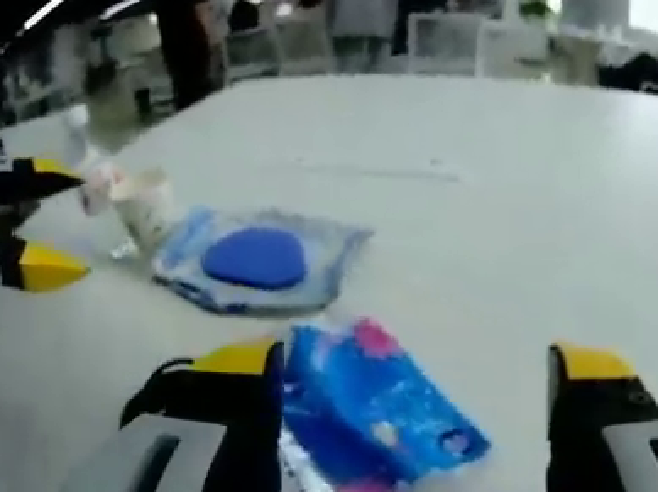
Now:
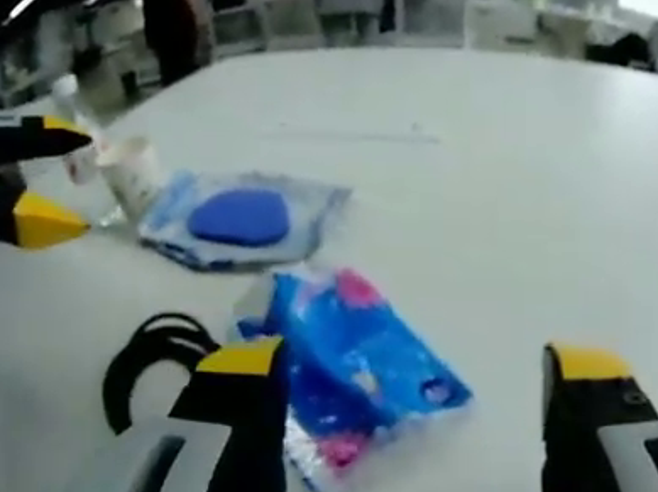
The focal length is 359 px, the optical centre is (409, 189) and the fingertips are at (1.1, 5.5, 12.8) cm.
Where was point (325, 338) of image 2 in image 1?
[345, 390]
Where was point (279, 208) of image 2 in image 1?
[296, 250]
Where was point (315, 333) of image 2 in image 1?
[335, 385]
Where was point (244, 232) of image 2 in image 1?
[260, 274]
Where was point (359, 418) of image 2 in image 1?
[380, 469]
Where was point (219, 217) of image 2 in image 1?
[234, 257]
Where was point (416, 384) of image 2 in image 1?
[436, 435]
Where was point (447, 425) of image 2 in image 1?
[468, 477]
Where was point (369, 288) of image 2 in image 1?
[388, 338]
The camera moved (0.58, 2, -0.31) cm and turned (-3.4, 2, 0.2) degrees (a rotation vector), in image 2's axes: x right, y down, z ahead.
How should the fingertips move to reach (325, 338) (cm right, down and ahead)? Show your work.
In image 1: (345, 390)
Lens distortion: too large to triangulate
Depth by eye ≈ 19.5 cm
Right of the camera ≈ -4.9 cm
Down from the camera ≈ 8.9 cm
From the fingertips = (right, down, depth) − fingertips = (-4.9, 8.9, 19.5) − (1.1, 5.5, 12.8) = (-6.0, 3.4, 6.7) cm
Between the fingers? no
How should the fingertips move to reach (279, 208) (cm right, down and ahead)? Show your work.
In image 1: (296, 250)
Lens distortion: too large to triangulate
Depth by eye ≈ 31.8 cm
Right of the camera ≈ -12.0 cm
Down from the camera ≈ 1.8 cm
From the fingertips = (right, down, depth) − fingertips = (-12.0, 1.8, 31.8) − (1.1, 5.5, 12.8) = (-13.1, -3.7, 19.0) cm
Between the fingers? no
